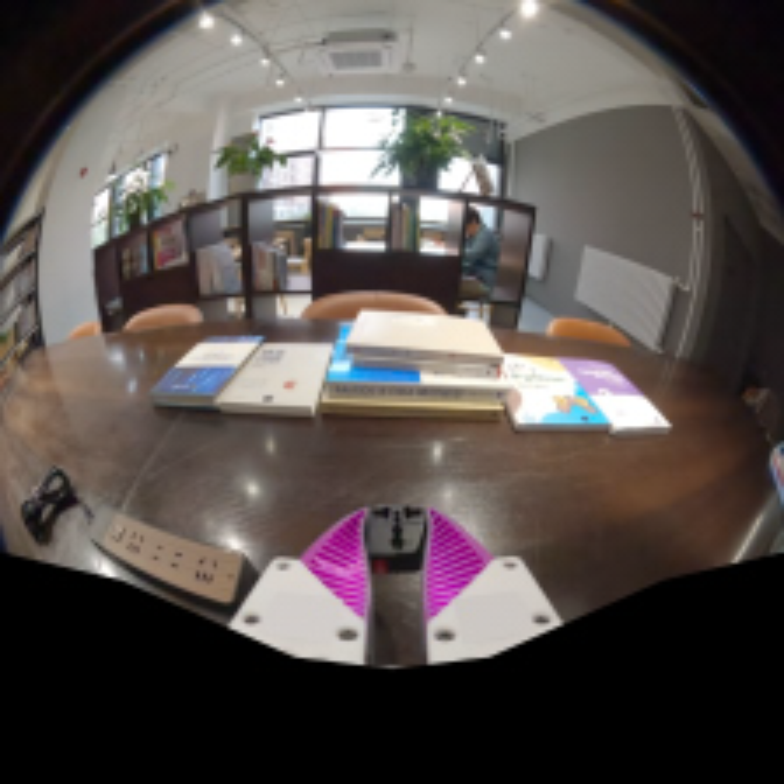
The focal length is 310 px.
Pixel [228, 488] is zero centimetres above the table.
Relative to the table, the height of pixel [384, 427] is zero centimetres.
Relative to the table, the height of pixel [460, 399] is three centimetres.
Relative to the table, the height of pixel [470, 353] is nine centimetres.
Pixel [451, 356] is eight centimetres above the table.
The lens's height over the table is twenty-seven centimetres.
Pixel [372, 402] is two centimetres above the table.
